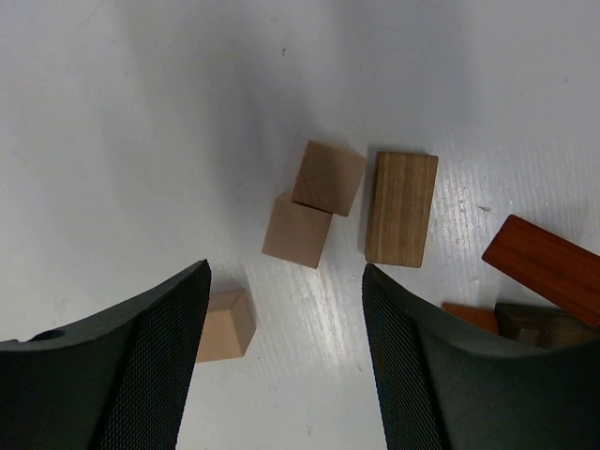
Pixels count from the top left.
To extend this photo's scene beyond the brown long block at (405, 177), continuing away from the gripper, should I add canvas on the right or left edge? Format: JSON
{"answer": "right"}
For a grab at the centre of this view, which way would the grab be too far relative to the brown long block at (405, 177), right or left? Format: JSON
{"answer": "left"}
